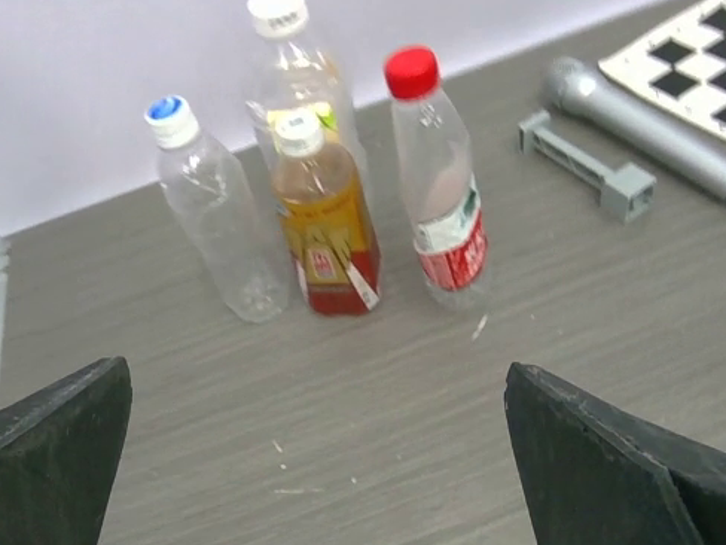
<question>How much does the wrist need to advance for the fingertips to be even with the amber-liquid bottle at (326, 216)? I need it in cm.</question>
<answer>25.5cm</answer>
<question>How much does the wrist need to advance for the fingertips to be even with the red-capped bottle at (438, 186)? I need it in cm.</question>
<answer>24.1cm</answer>
<question>How much does the wrist need to advance for the fingertips to be even with the tall white-capped bottle at (292, 67)? I need it in cm.</question>
<answer>34.0cm</answer>
<question>Sideways, where's the red-capped bottle at (438, 186) compared to the fingertips? I need it in cm.</question>
<answer>7.6cm to the right</answer>
<question>Relative to the hand, does the tall white-capped bottle at (292, 67) fall on the left or right?</question>
<answer>left</answer>
